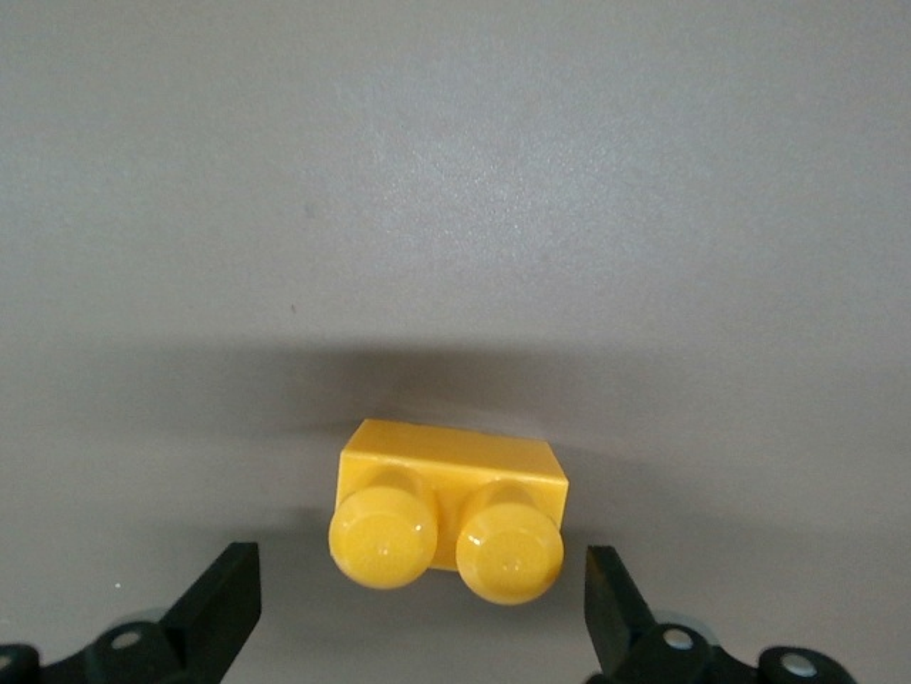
### How should I move — left/right, up/down — so the gripper aims at the yellow block seen at (449, 513)?
right: 0.7 centimeters, up: 1.9 centimeters

### Tell me the distance from the viewpoint to the yellow block seen at (449, 513).
approx. 14.9 centimeters

